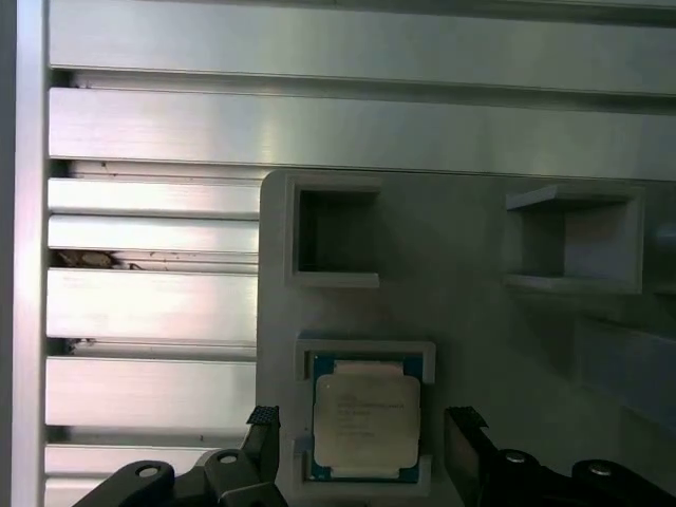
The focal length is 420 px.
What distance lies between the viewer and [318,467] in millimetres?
172

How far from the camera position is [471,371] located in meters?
0.18

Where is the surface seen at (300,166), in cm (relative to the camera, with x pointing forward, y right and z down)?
(18.6, -1.7, -4.1)

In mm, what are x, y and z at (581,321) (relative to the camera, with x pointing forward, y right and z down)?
(184, 108, 28)

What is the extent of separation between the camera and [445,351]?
18.4cm

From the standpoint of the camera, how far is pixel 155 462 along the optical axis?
100 mm

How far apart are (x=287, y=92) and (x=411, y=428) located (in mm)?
154

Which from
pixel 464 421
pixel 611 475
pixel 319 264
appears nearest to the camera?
pixel 611 475

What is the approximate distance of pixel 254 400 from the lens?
0.614ft

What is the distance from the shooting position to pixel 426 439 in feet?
0.60

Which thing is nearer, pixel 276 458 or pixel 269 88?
pixel 276 458

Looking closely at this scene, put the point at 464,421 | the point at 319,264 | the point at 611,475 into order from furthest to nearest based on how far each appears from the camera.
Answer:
the point at 319,264
the point at 464,421
the point at 611,475

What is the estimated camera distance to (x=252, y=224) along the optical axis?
0.613 ft

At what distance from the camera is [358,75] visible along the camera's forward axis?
18.6 cm

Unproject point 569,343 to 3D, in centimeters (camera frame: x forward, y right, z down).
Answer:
(18.6, 10.4, 3.8)

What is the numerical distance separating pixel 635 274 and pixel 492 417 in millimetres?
85

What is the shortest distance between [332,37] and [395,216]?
8.5cm

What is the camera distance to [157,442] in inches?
7.46

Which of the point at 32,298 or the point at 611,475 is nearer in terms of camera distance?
the point at 611,475

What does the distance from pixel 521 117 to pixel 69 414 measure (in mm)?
245

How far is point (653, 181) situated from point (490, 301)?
96 mm

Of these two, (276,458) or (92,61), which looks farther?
(92,61)

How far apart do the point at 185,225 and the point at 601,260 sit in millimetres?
172
